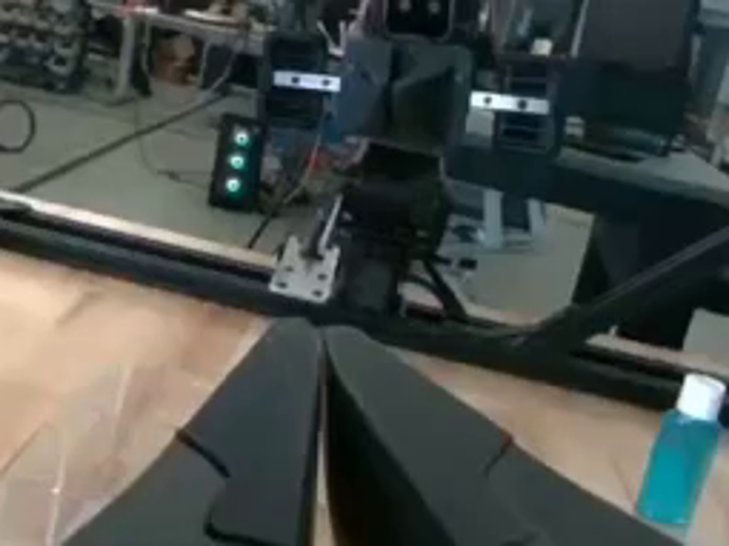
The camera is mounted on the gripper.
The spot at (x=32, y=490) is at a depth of 37.9 centimetres.
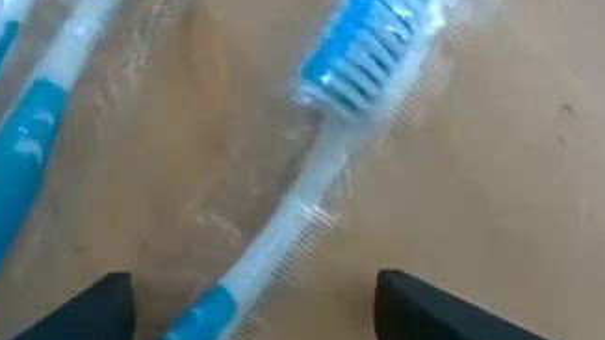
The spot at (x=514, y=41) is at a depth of 11.5 centimetres.
